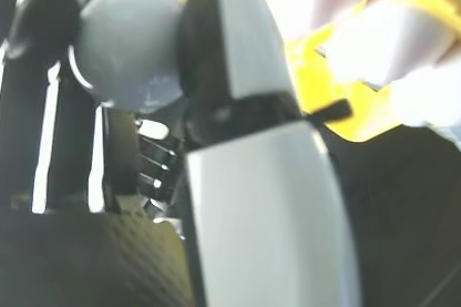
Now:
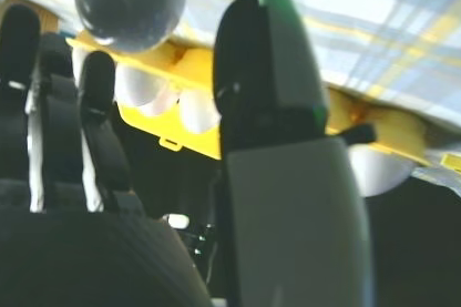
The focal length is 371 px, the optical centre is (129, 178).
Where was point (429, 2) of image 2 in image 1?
out of view
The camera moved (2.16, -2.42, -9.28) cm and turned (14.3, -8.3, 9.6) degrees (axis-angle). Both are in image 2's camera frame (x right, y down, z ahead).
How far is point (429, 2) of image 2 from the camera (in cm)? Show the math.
Match in image 1: out of view, so can't triangulate
Estimated depth ≈ 11.6 cm
